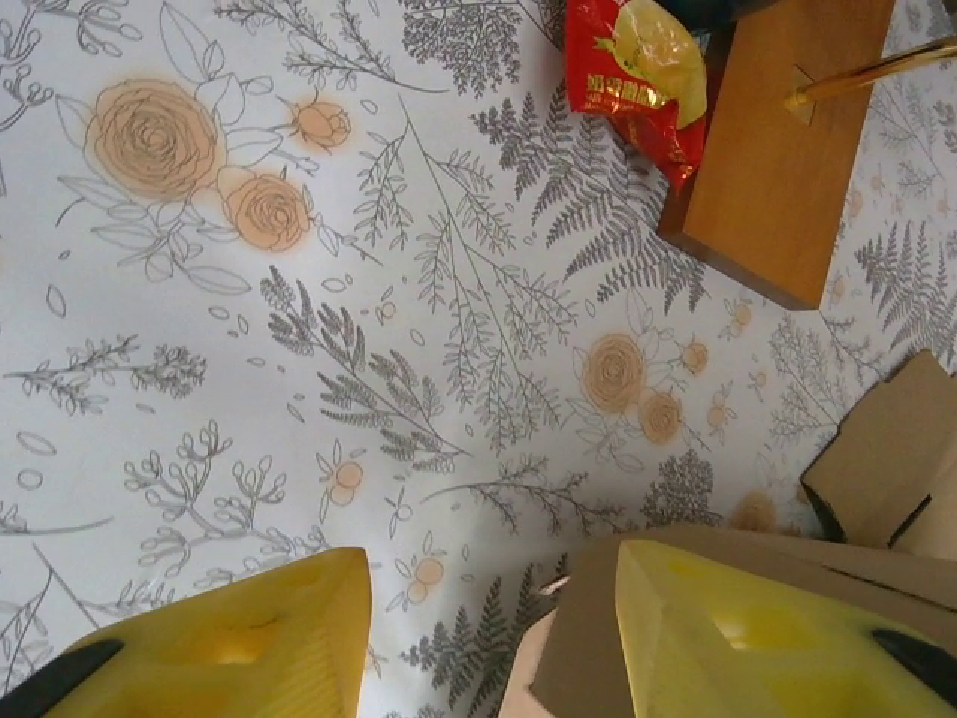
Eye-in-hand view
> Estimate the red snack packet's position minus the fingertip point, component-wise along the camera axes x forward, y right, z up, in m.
0.159, 0.065, 0.164
